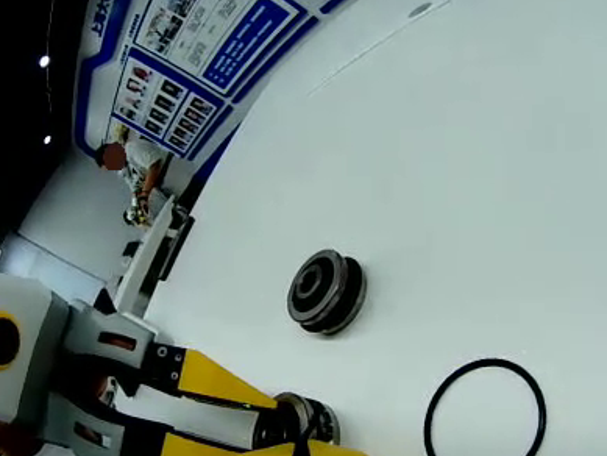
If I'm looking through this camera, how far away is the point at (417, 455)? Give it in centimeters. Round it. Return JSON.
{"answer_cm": 9}
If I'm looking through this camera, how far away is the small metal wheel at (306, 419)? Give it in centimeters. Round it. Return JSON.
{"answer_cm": 12}
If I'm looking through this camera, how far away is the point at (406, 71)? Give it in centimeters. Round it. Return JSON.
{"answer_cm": 27}
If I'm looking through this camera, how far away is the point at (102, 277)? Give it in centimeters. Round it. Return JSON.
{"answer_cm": 359}
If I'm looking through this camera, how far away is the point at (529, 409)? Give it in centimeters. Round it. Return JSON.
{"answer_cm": 7}
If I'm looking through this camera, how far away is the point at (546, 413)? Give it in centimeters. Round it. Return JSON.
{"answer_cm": 7}
